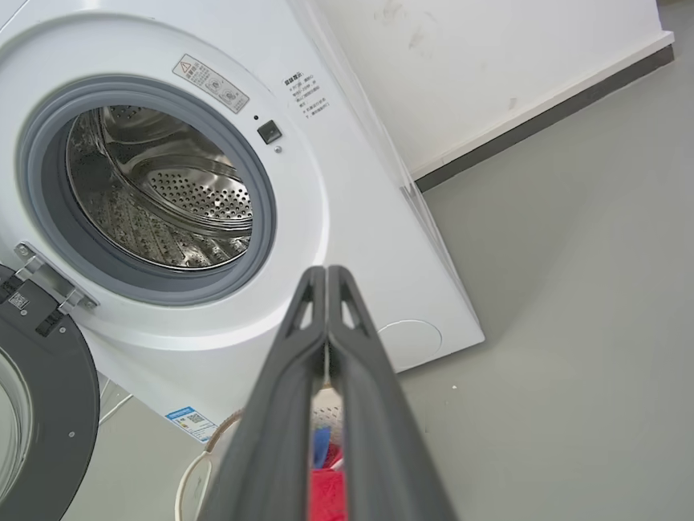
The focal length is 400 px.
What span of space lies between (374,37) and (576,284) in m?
0.684

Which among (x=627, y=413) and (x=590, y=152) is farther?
(x=590, y=152)

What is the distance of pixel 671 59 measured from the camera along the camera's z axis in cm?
95.9

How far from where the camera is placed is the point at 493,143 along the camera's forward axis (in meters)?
1.071

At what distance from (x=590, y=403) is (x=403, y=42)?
81.8 centimetres

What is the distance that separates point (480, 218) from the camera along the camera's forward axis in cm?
93.5

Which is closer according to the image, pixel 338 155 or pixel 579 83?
pixel 338 155

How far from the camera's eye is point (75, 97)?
43.1 centimetres

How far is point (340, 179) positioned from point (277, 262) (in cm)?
16.6

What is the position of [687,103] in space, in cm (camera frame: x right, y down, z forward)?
(69.6, -32.0, 83.3)

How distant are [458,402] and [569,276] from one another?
0.288 metres

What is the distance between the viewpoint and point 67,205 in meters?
0.561

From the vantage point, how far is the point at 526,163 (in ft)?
3.254

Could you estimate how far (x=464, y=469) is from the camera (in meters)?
0.563

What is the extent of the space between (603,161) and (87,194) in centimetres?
99.3

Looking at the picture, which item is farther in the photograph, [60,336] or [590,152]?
[590,152]

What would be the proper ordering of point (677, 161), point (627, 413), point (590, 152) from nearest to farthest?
1. point (627, 413)
2. point (677, 161)
3. point (590, 152)

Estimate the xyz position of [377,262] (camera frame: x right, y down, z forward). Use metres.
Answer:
(0.040, 0.002, 0.555)

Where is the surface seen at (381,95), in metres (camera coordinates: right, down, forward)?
(0.082, -0.411, 0.996)

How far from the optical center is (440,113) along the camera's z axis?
40.47 inches

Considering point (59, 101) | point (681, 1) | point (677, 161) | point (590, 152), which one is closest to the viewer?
point (59, 101)

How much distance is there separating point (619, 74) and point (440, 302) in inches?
32.23

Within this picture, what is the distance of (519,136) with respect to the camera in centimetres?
106.3
